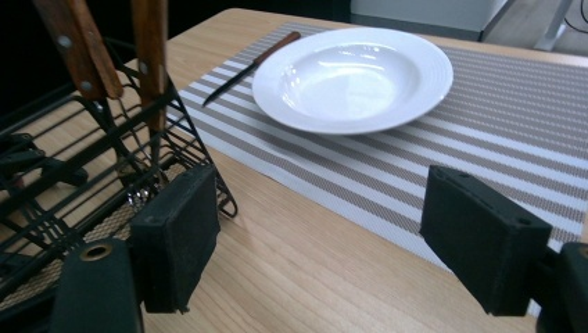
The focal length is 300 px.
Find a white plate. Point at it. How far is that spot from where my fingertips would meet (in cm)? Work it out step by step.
Where the fingertips would meet: pixel (317, 183), depth ~ 11.2 cm
White plate: pixel (354, 79), depth ~ 36.5 cm
Ahead = object depth - fingertip depth = 36.5 - 11.2 = 25.3 cm
Right of the fingertips ~ 6.5 cm
Down from the fingertips ~ -11.1 cm
Total distance = sqrt(ahead**2 + right**2 + down**2) = sqrt(25.3**2 + 6.5**2 + (-11.1)**2) = 28.4 cm
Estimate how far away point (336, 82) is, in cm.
36.8
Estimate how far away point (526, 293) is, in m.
0.069
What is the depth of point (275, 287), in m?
0.214
